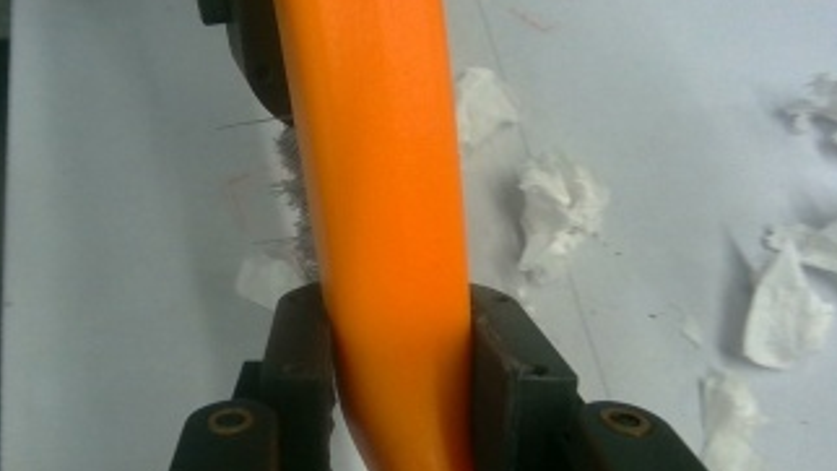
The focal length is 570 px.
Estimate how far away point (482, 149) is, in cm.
21.8
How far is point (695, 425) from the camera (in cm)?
18.6
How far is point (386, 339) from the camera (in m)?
0.087
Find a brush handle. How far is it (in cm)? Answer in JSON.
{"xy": [365, 32], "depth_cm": 7.8}
